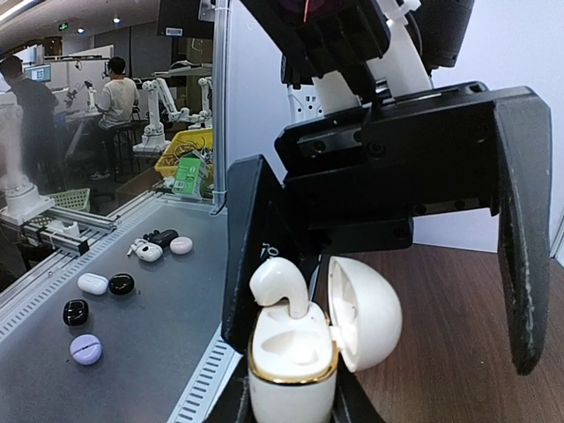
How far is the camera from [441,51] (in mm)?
137

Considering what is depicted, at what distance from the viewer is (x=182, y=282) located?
0.512m

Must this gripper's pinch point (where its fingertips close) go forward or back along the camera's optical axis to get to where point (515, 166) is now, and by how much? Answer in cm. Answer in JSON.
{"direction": "back", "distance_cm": 2.7}

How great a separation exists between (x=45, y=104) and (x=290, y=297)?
320.9cm

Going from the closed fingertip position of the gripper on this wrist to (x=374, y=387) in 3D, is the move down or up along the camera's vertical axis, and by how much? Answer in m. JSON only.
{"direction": "down", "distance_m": 0.181}

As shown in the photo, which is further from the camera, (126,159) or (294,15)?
(126,159)

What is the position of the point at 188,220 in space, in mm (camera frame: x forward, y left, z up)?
(729, 247, -29)

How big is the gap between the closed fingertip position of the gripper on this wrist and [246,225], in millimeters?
54

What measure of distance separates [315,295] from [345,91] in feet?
1.488

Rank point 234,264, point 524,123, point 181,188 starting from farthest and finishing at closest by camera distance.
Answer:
1. point 181,188
2. point 234,264
3. point 524,123

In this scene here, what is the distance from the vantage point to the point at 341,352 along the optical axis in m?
0.077

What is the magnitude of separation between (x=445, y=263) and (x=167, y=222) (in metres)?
0.676

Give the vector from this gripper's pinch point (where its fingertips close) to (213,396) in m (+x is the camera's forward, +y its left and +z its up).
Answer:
(0.221, 0.091, -0.177)

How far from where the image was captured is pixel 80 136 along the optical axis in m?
2.693

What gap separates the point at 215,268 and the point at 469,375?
0.483 meters

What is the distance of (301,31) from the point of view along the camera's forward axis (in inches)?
3.25

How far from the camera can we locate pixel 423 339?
410 mm

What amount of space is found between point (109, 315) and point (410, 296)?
1.737 ft

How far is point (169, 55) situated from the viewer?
3.545 meters

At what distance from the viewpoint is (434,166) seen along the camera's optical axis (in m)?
0.112

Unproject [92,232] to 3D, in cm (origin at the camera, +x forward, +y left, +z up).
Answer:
(63.9, 48.5, -5.7)

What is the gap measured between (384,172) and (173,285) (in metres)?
0.477

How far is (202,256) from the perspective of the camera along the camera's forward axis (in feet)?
1.945

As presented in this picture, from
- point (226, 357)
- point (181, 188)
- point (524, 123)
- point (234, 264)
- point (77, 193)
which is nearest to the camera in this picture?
point (524, 123)

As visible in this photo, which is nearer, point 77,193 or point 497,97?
point 497,97

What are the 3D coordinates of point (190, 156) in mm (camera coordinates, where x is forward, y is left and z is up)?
(830, 276, 153)
